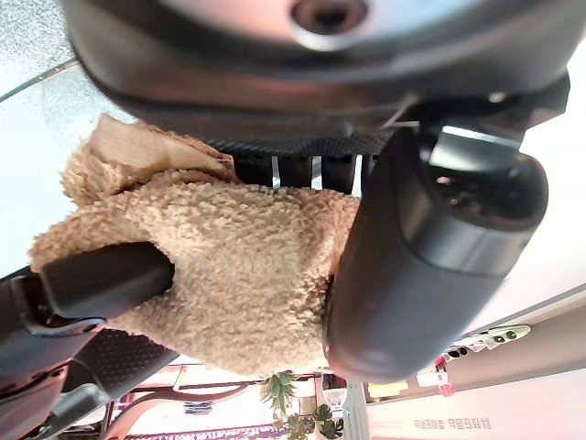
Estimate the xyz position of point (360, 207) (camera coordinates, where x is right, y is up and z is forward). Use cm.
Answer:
(1.3, 0.6, 7.0)

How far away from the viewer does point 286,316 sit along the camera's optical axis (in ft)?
0.273

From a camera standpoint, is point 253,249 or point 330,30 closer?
point 330,30

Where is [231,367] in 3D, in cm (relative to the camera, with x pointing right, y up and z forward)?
(-2.3, -4.1, 8.4)

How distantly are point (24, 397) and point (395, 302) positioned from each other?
0.132 meters

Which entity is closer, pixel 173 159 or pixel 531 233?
pixel 531 233

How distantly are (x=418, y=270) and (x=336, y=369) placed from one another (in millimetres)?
45

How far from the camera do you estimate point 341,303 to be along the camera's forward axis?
0.078 meters

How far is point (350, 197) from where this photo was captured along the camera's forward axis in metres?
0.087

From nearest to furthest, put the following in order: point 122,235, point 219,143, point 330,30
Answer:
point 330,30
point 219,143
point 122,235

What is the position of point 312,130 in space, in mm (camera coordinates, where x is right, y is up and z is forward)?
(1, 22, 61)

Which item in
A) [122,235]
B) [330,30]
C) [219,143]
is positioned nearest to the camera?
[330,30]

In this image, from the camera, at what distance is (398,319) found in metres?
0.072

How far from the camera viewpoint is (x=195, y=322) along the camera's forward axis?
8.6cm

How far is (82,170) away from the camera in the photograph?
0.085 m

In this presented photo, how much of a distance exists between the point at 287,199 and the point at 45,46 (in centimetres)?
71.0

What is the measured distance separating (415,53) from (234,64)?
3.2cm

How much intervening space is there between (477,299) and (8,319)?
12.7cm

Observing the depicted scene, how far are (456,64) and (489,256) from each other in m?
0.037

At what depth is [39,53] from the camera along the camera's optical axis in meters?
0.506

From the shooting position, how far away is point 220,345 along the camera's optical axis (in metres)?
0.083

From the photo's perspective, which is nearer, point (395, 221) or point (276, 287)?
point (395, 221)

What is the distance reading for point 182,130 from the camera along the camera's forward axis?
6.1cm
